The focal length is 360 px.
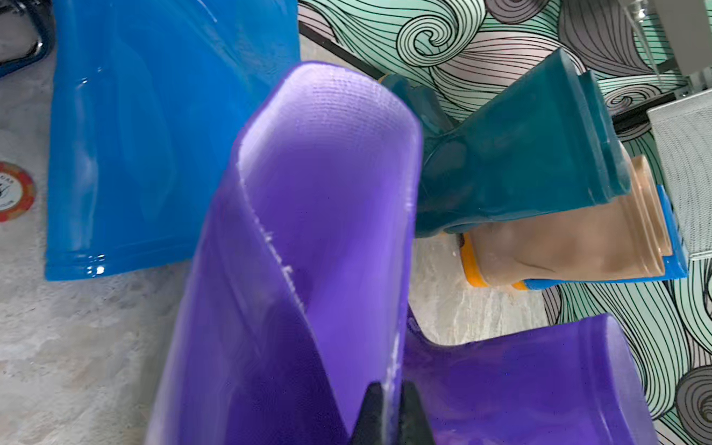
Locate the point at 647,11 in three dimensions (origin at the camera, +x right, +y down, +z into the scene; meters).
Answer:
(0.287, -0.195, 0.314)

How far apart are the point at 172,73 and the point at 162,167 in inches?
2.55

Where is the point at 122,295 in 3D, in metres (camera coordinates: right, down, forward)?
(-0.178, 0.051, 0.307)

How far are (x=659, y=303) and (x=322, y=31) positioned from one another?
0.781 metres

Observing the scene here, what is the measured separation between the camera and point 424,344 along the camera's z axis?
1.208ft

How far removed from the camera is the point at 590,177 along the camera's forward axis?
337 mm

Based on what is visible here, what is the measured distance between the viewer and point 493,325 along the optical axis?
0.622 meters

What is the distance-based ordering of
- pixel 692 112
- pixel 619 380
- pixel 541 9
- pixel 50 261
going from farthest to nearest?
pixel 692 112 > pixel 541 9 > pixel 50 261 > pixel 619 380

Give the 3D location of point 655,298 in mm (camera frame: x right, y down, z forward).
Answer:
(593, 141, 672)

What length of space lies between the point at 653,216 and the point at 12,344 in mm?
713

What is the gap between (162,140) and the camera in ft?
0.903

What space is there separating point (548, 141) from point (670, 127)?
0.461 metres

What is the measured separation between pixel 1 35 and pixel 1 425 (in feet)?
0.842

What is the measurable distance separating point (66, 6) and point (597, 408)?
411 mm

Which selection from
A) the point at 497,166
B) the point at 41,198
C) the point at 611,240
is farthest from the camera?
the point at 611,240

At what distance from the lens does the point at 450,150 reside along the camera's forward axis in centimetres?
45.6

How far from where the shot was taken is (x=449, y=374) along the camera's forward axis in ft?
1.033

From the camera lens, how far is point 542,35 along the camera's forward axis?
548 millimetres

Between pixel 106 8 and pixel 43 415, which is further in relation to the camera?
pixel 43 415

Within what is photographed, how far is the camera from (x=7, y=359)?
26.2 cm

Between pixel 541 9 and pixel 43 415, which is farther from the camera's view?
pixel 541 9

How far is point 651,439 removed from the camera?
238 millimetres

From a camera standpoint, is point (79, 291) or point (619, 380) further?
point (79, 291)
